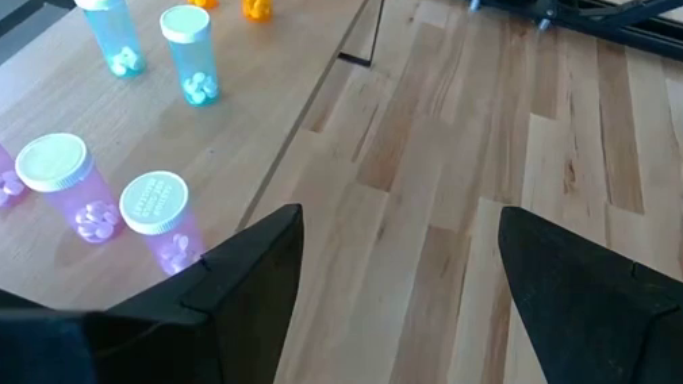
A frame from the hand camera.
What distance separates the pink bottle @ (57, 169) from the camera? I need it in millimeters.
~181mm
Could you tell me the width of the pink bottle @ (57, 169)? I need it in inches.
~0.9in
